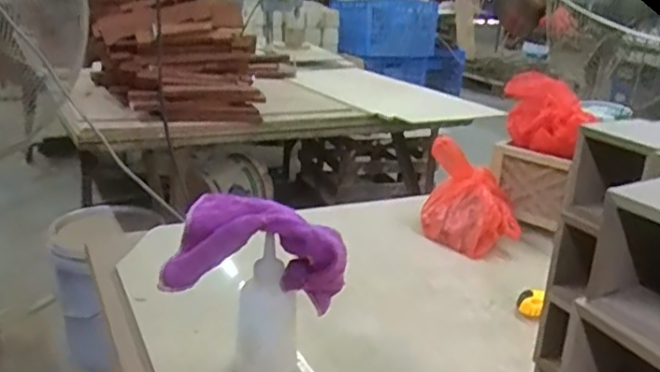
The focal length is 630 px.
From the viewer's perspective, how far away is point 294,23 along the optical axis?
2582mm

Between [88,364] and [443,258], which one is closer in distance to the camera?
[443,258]

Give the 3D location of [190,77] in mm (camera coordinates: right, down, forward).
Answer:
(-328, -256, 1490)

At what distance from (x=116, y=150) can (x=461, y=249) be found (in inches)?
36.25

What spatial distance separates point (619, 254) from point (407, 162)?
2.092 meters

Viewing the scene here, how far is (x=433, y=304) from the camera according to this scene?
2.533ft

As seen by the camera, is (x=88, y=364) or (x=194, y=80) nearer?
(x=194, y=80)

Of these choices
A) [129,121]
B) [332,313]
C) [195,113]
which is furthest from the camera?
[129,121]

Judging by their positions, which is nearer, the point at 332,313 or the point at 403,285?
the point at 332,313

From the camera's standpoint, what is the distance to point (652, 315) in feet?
1.040

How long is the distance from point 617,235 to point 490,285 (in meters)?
0.554

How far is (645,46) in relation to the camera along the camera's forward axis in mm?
1546

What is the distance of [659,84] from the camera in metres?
1.578

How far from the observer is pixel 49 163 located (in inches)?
107.53

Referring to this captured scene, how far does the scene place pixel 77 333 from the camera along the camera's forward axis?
1756mm

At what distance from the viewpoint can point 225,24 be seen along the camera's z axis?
1.701 meters

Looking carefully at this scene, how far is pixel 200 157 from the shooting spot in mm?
2582

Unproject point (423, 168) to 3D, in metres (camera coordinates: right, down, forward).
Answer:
(0.358, -0.066, 2.418)

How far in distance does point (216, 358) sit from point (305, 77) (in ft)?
5.321

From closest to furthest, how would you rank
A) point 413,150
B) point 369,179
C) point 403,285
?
point 403,285
point 413,150
point 369,179

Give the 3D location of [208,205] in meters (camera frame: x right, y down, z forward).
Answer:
(-0.113, 0.018, 0.588)

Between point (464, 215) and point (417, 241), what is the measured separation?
0.078 metres

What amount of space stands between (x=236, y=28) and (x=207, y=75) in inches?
10.74
